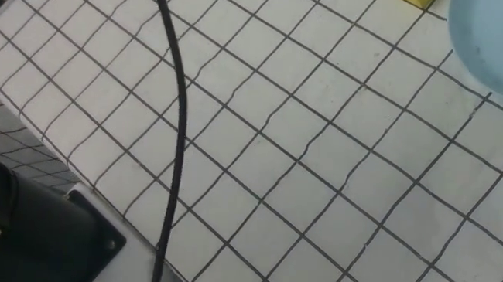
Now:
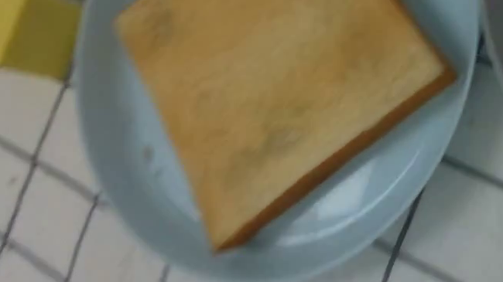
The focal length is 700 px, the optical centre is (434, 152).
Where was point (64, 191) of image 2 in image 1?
[412, 64]
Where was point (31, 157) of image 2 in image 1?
[392, 45]
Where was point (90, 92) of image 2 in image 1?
[456, 7]
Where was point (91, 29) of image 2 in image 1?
out of view
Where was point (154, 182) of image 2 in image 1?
[480, 62]
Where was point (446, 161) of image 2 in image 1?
out of view
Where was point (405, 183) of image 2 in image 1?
out of view
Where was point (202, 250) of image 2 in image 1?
out of view
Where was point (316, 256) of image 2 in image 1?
out of view
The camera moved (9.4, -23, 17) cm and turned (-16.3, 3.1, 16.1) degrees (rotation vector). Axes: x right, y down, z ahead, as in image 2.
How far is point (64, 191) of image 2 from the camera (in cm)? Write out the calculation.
In image 1: (412, 64)
Lens distortion: small
Corrected for the turn = (412, 64) rotated by (16.3, -3.1, -16.1) degrees = (316, -134)
Parallax in y = -134 − 191 = -325 px
Pixels from centre = -134 − 152 = -286 px
Depth = (focal length × move down − pixels from centre × move ahead) ÷ parallax = (700 × (-23) − (-286) × 17) ÷ (-325) = (-16100 − (-4862)) ÷ (-325) = -11238 ÷ (-325) = 34.6 cm
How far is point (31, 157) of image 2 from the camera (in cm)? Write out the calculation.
In image 1: (392, 45)
Lens distortion: small
Corrected for the turn = (392, 45) rotated by (16.3, -3.1, -16.1) degrees = (288, -149)
Parallax in y = -149 − 157 = -306 px
Pixels from centre = -149 − 152 = -301 px
Depth = (focal length × move down − pixels from centre × move ahead) ÷ parallax = (700 × (-23) − (-301) × 17) ÷ (-306) = (-16100 − (-5117)) ÷ (-306) = -10983 ÷ (-306) = 35.9 cm
